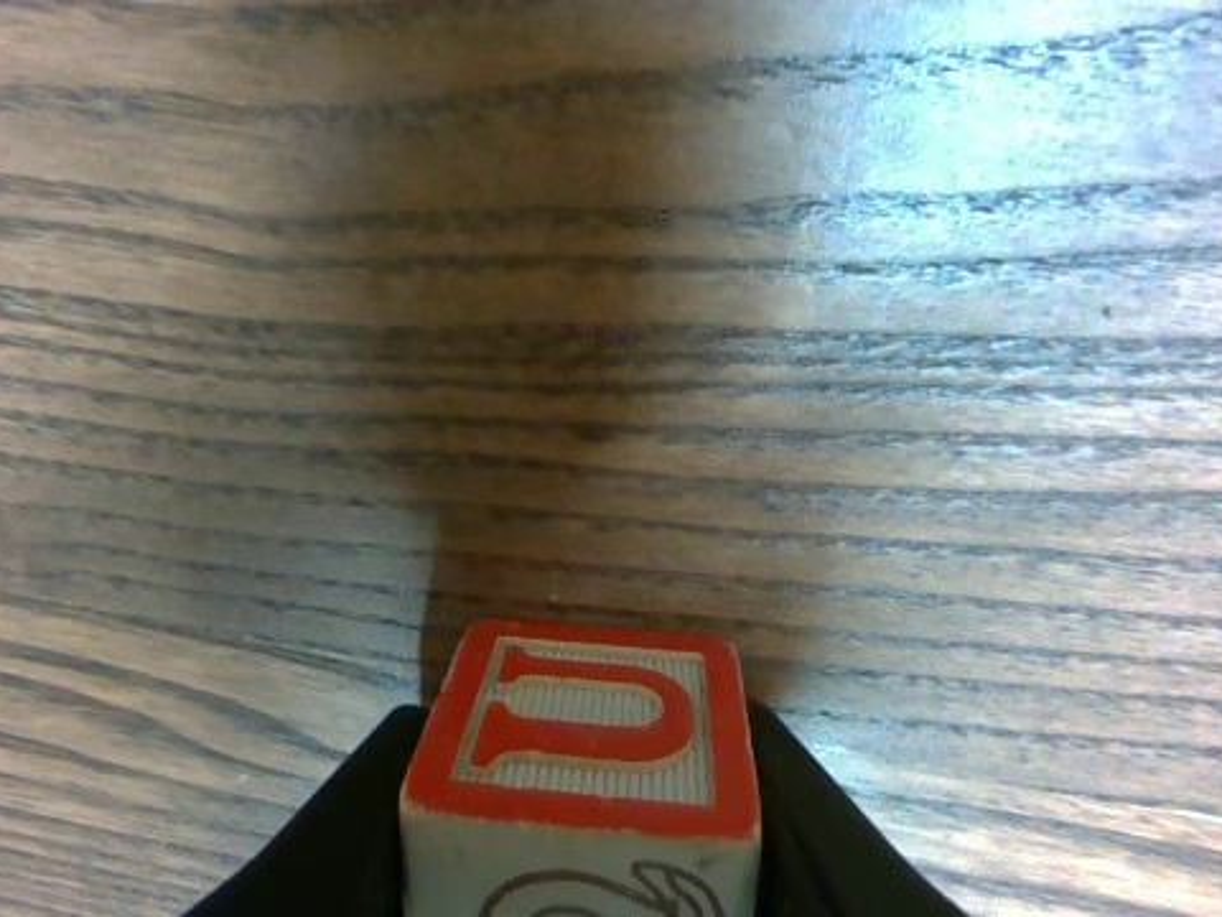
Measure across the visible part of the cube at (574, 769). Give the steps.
True size ≈ 3.1 cm
Edges: (411, 769), (752, 769)
Apparent size = 752 - 411 = 341 px
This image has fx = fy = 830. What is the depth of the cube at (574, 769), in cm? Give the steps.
Depth = focal length · true size / apparent size = 830 · 3.1 / 341 = 7.5 cm
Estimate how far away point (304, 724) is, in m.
0.103
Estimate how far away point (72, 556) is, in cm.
9.9
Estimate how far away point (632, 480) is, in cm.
8.8
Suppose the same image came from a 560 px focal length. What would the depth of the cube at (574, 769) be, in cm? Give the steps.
Depth = focal length · true size / apparent size = 560 · 3.1 / 341 = 5.1 cm
